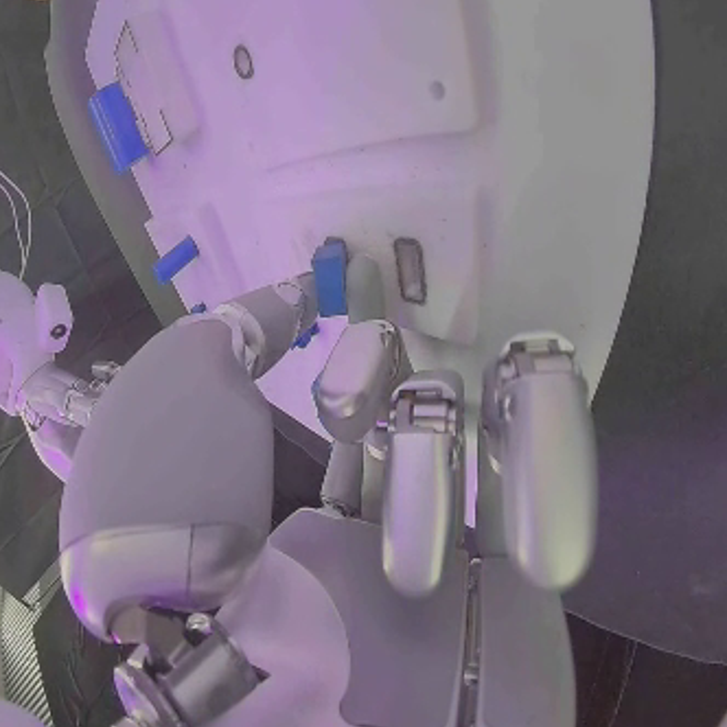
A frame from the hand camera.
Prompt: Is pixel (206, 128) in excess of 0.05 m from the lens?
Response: Yes.

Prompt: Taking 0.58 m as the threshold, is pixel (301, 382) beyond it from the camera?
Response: No.

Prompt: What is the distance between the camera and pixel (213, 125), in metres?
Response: 0.130 m.

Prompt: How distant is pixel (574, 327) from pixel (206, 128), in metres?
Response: 0.195 m.

